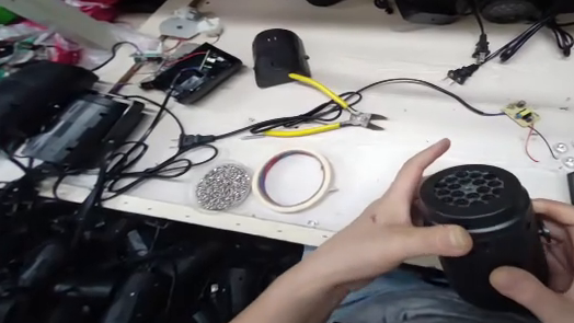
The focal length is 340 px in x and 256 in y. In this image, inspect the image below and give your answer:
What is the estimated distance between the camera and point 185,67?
515mm

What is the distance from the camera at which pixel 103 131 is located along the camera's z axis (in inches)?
20.09

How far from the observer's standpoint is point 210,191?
18.33 inches

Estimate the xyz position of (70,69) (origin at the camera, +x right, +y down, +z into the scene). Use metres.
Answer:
(-0.270, -0.163, 0.503)

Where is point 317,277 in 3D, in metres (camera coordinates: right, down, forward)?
(0.025, 0.098, 0.267)

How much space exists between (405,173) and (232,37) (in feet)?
1.366

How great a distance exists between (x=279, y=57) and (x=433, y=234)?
355 millimetres

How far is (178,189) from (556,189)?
1.410 feet

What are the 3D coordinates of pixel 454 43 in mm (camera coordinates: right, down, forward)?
(225, -209, 399)

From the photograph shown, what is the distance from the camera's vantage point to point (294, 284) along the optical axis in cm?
28.0

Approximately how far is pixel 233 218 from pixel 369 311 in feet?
0.649

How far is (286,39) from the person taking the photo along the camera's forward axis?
472 millimetres

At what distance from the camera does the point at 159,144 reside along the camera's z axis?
519mm

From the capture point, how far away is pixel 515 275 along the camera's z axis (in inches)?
8.21

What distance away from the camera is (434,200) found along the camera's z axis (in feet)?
0.765

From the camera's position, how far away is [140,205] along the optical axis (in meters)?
0.503

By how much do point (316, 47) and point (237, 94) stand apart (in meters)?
0.144
